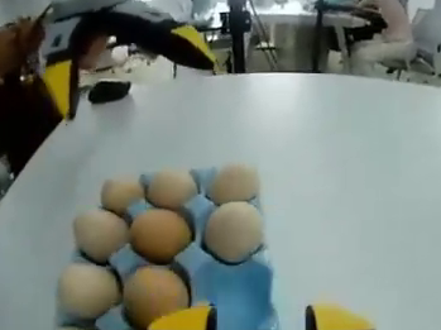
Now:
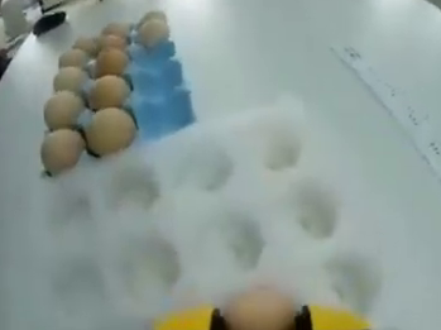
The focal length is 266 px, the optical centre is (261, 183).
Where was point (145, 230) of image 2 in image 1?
out of view
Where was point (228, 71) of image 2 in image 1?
hidden
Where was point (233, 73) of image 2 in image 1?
hidden
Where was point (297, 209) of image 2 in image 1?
out of view
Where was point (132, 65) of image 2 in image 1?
hidden
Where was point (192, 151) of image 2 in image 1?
out of view
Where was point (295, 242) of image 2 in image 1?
out of view
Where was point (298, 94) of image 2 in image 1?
out of view
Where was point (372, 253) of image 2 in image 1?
out of view
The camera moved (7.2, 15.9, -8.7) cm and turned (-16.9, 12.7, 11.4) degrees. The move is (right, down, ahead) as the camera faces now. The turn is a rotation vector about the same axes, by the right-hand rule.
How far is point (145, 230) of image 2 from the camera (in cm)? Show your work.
In image 1: out of view, so can't triangulate
Estimated depth: about 15.0 cm
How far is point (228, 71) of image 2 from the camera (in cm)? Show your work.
In image 1: hidden, so can't triangulate
Estimated depth: about 27.7 cm
